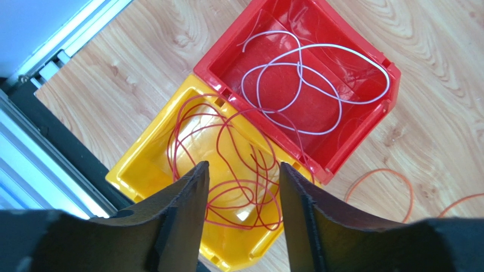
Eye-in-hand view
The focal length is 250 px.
Turning the picture 90 degrees anticlockwise into portrait, which half would hold the red bin @ (363, 51), the top or bottom?
(1) bottom
(2) top
2
If air were blown at the red bin @ (363, 51) from the photo's middle outward, which way would the red bin @ (363, 51) be pushed, right or left?
(1) right
(2) left
1
